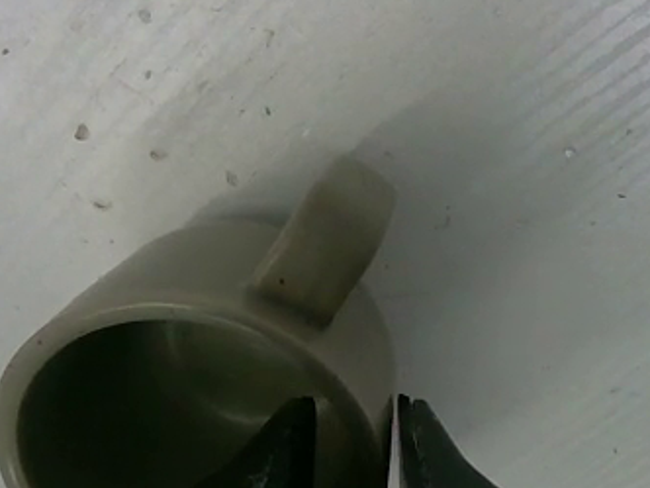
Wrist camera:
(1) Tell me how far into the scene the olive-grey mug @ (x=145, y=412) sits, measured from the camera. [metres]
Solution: ~0.161 metres
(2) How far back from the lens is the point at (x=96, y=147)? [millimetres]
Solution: ~163 millimetres
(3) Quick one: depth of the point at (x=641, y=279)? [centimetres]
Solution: ~15.2 centimetres
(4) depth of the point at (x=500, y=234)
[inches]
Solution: ~6.1 inches
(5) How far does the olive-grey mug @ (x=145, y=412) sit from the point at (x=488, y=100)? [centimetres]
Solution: ~9.4 centimetres
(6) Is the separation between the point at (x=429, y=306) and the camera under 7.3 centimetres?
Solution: No
